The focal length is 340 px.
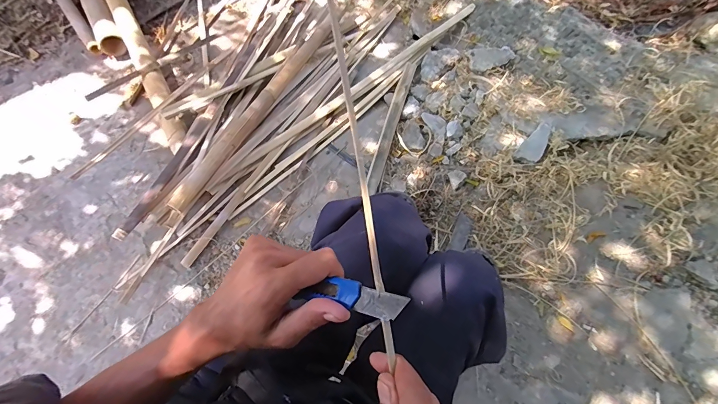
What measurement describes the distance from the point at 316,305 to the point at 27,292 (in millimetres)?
1146

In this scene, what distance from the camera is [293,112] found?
1150 mm

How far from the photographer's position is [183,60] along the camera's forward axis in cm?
125.4

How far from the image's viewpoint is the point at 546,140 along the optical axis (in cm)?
101.3

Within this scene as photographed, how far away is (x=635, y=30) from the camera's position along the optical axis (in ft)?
4.41

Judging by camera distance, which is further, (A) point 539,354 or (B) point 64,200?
(B) point 64,200

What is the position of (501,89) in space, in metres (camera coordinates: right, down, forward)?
(0.465, -0.367, 1.107)

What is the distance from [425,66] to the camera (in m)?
1.21

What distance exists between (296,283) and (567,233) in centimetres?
98.8

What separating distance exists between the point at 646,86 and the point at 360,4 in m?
1.07

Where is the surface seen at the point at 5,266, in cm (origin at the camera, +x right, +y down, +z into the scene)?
(-100.4, 18.2, 96.5)

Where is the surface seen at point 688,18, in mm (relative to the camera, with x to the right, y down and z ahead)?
(1217, -676, 1255)

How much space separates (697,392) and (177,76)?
182.4 cm

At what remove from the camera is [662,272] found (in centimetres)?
95.3

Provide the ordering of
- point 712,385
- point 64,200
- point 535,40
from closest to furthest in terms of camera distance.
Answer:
point 712,385
point 64,200
point 535,40

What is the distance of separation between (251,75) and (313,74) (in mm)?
218

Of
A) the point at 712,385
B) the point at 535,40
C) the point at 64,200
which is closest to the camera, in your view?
the point at 712,385

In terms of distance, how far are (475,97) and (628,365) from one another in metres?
0.87

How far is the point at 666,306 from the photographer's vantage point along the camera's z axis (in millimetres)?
919

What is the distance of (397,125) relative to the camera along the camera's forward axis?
3.645 ft

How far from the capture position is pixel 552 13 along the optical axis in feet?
3.90
